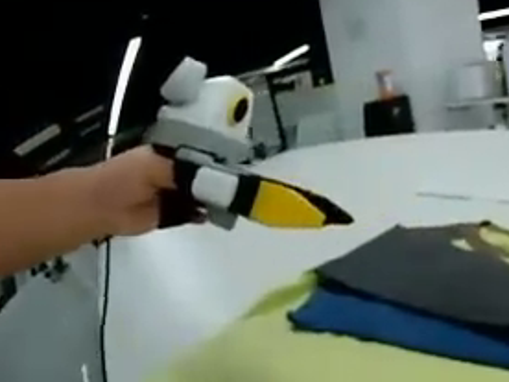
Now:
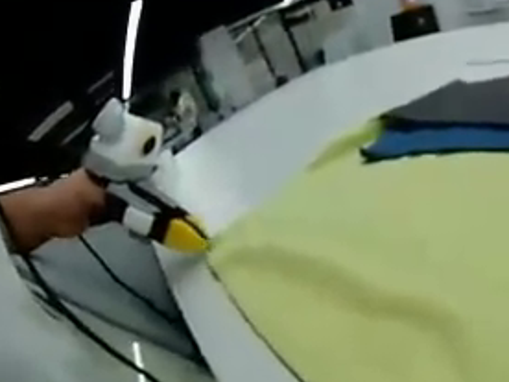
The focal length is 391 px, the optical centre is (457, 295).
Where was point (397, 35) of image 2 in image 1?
[368, 129]
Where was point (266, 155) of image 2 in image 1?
[212, 274]
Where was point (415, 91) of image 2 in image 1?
[360, 226]
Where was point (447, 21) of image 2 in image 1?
[420, 113]
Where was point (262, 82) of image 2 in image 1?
hidden
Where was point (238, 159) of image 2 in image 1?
[189, 265]
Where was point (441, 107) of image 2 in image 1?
[373, 273]
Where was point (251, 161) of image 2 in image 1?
[199, 275]
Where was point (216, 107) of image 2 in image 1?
hidden
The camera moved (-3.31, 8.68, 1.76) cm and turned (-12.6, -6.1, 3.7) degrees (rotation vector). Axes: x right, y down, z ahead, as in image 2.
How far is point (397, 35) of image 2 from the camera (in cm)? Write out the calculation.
Same point in image 1: (368, 129)
Lens distortion: too large to triangulate
Depth by eye ~ 245.0 cm
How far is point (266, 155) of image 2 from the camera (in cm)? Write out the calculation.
Same point in image 1: (212, 274)
Lens distortion: too large to triangulate
Depth by eye ~ 51.7 cm
